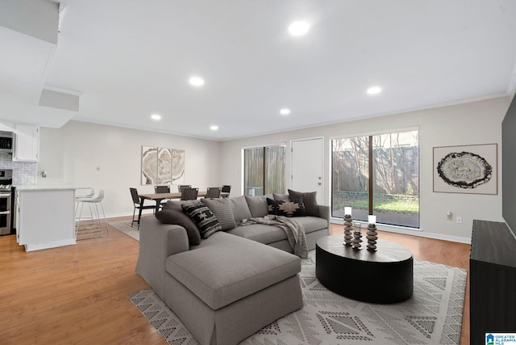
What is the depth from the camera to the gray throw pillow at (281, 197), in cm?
418.8
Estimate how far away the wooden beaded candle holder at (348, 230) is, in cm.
260.0
